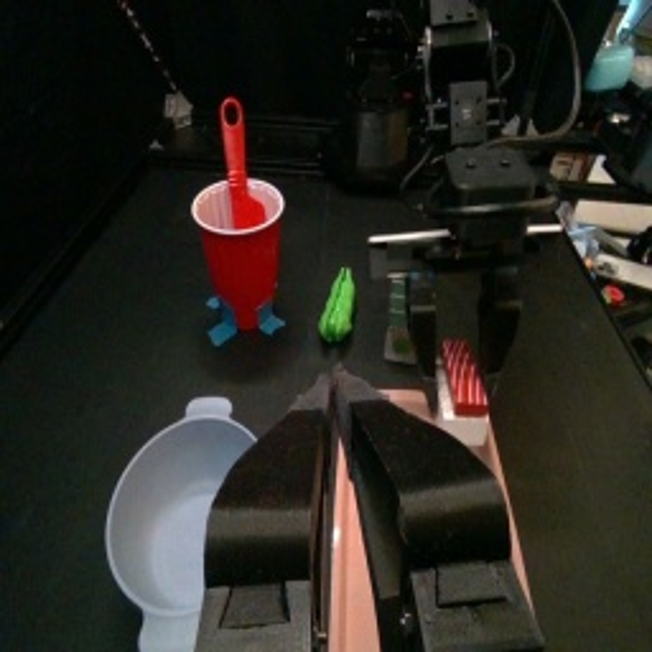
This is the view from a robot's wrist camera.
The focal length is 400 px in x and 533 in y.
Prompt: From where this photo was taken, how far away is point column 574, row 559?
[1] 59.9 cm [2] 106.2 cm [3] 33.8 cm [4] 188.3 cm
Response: [3] 33.8 cm

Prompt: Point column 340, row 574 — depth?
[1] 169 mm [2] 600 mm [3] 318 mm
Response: [3] 318 mm

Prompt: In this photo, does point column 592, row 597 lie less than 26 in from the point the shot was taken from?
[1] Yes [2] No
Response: [1] Yes

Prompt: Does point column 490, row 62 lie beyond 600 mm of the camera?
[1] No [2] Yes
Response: [1] No

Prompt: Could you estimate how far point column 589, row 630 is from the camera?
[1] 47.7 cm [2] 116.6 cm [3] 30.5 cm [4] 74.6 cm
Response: [3] 30.5 cm

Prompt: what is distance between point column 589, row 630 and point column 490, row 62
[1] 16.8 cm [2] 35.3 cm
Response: [2] 35.3 cm

